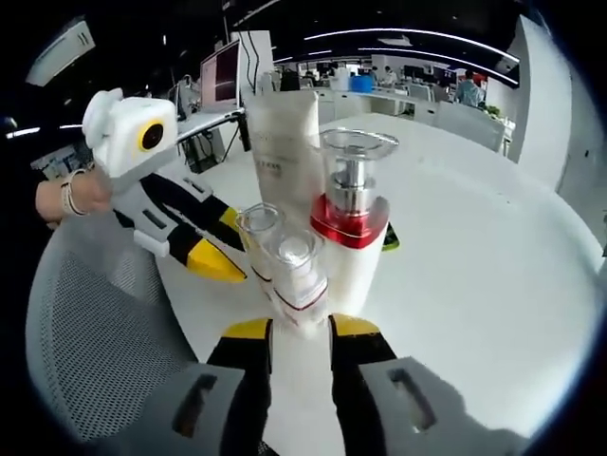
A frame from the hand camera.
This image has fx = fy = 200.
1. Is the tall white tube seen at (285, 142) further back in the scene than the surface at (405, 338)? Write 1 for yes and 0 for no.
0
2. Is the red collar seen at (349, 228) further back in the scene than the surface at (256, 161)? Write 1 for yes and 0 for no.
0
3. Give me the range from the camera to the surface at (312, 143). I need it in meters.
0.092 m.
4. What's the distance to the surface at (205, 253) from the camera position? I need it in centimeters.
13.5 cm.
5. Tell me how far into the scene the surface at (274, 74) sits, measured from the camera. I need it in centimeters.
289.3 cm.
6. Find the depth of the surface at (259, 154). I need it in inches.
4.7 in.
